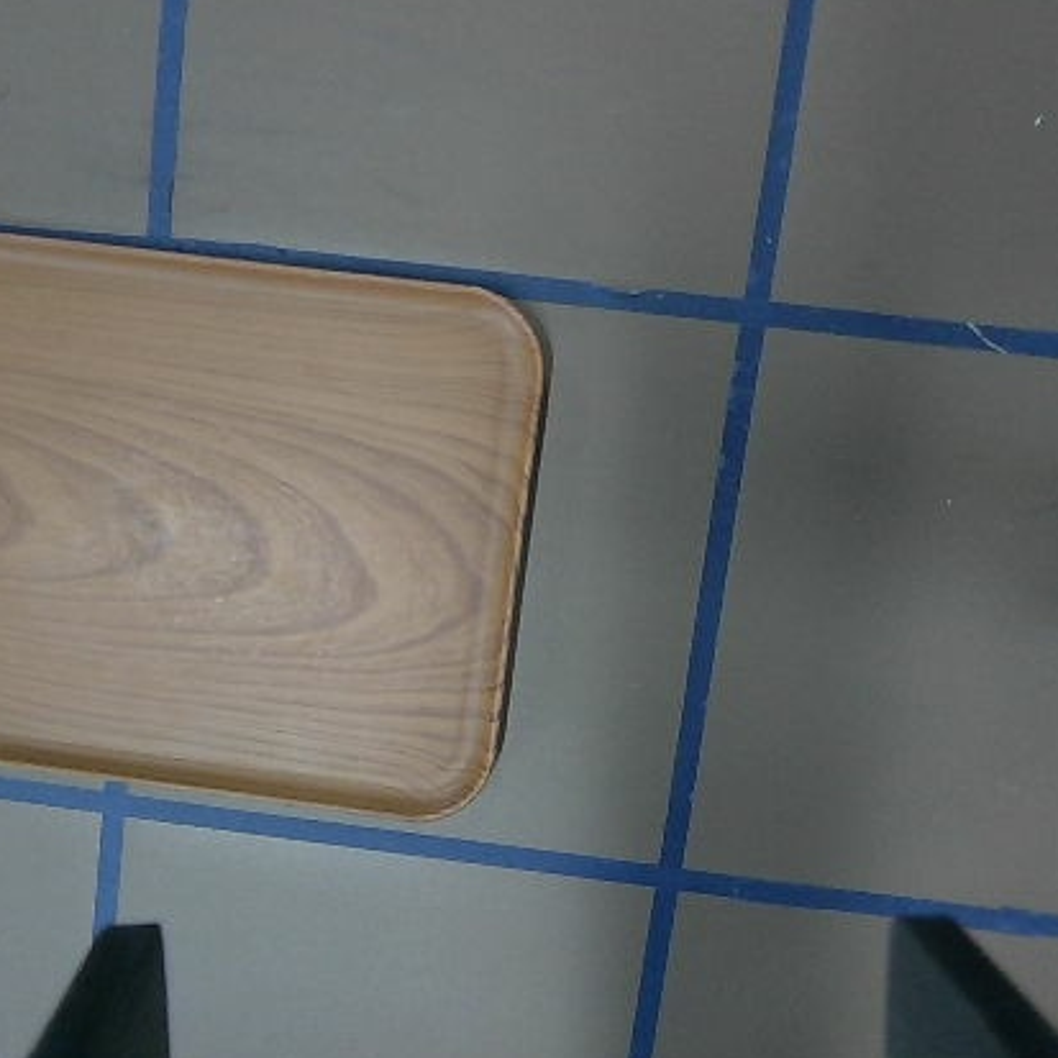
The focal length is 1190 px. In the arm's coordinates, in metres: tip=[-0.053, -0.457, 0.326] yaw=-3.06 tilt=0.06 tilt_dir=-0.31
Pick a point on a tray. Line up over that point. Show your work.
Tray: pixel (144, 513)
Spot straight below the gripper: (511, 590)
Error right in the picture ~ -0.155 m
Error up in the picture ~ 0.036 m
Picture right, in the arm's axes = (cos(yaw), sin(yaw)) = (cos(-3.06), sin(-3.06)) = (-0.997, -0.082)
Picture up, in the arm's axes = (-sin(yaw), cos(yaw)) = (0.082, -0.997)
Move = error right * picture right + error up * picture up = -0.155 * (-0.997, -0.082) + 0.036 * (0.082, -0.997) = (0.157, -0.023) m
New position = tip + move = (-0.053, -0.457) + (0.157, -0.023) = (0.104, -0.480) m
Distance to move = sqrt(0.157**2 + (-0.023)**2) = 0.159 m
Already lined up (within 0.02 m)? 0.159 >= 0.02, so no
